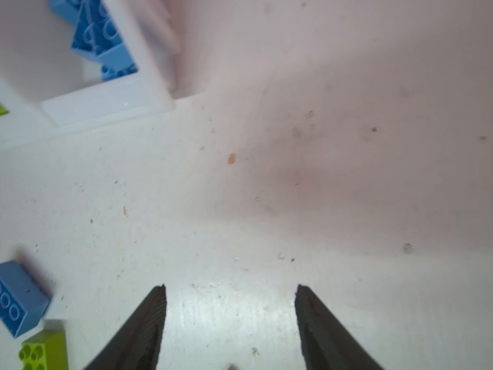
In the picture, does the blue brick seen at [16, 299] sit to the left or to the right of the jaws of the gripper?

left

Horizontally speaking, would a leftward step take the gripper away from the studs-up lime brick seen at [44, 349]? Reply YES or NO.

NO

